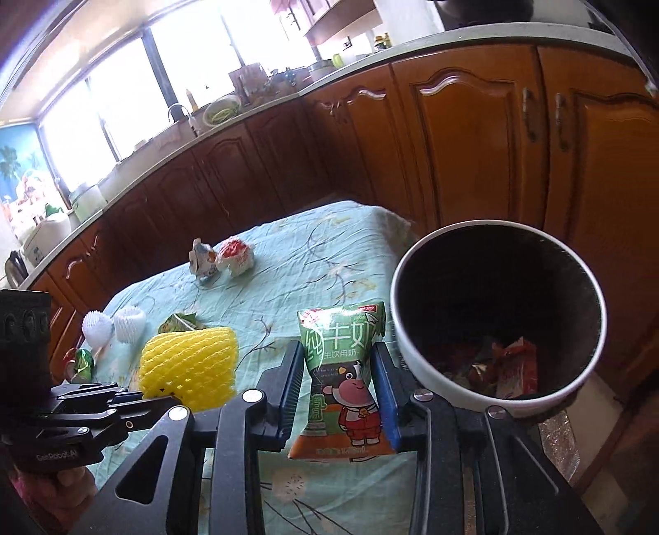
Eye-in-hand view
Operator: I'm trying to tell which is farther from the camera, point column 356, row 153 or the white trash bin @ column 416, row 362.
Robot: point column 356, row 153
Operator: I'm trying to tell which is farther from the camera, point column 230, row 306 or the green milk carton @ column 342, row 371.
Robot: point column 230, row 306
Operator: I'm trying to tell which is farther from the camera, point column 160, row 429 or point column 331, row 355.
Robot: point column 331, row 355
